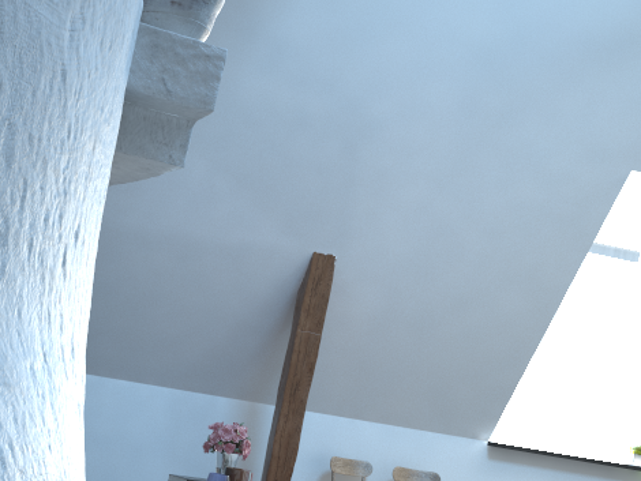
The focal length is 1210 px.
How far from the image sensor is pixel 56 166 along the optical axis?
1663 millimetres

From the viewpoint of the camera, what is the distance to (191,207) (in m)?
6.81

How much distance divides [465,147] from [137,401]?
2565 mm

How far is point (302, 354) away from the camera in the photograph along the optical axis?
7.08 m

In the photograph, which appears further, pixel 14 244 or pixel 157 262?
pixel 157 262

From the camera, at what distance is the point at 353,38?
6.33 meters

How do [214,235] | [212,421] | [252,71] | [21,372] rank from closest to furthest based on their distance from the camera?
[21,372] → [252,71] → [214,235] → [212,421]

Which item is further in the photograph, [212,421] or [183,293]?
[212,421]

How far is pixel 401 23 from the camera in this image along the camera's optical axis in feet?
20.7

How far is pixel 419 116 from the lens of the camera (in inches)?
261

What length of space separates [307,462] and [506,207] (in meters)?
2.10

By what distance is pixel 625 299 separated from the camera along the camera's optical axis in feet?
47.1

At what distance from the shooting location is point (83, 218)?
1842mm

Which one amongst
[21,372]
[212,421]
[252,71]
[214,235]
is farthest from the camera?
[212,421]

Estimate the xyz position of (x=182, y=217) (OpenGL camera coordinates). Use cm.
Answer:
(-79, 13, -684)

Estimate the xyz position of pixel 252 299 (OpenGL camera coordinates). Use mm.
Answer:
(-405, -351, -7214)

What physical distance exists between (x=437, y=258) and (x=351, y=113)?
3.67ft

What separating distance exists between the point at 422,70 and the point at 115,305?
2.27 metres

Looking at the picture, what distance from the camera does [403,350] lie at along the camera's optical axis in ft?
24.8

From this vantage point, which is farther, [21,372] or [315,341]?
[315,341]

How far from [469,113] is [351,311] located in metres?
1.45

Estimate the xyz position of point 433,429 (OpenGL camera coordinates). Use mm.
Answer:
(739, -1250, -7971)

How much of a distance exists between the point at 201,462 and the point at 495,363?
77.4 inches
